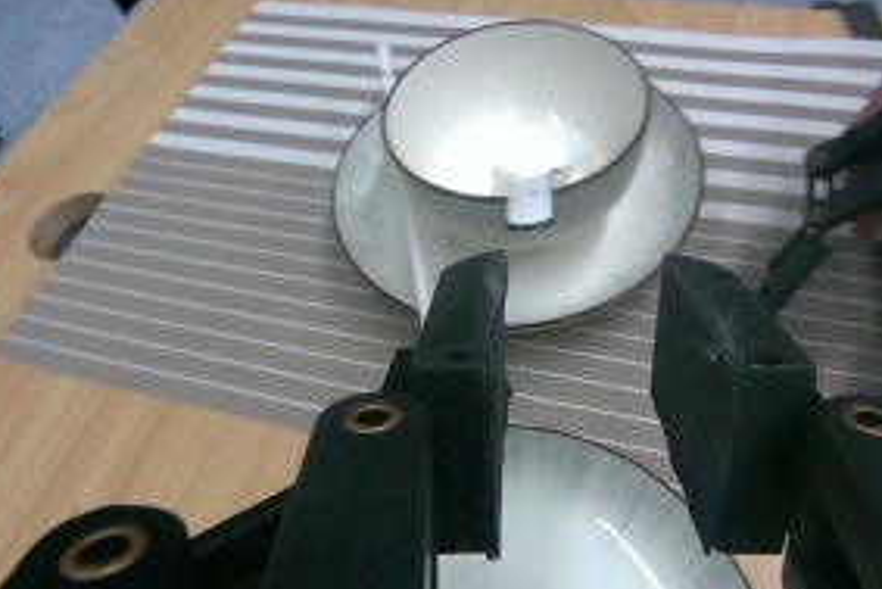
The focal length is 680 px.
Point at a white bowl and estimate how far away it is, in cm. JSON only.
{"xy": [515, 110], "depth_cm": 33.3}
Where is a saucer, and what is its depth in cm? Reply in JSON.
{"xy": [640, 235], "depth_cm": 32.4}
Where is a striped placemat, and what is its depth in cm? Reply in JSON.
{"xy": [201, 229], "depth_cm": 37.0}
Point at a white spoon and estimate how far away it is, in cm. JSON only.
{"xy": [531, 201], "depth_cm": 24.1}
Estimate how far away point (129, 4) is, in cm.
130.6
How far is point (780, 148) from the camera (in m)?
0.361
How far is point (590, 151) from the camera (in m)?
0.327
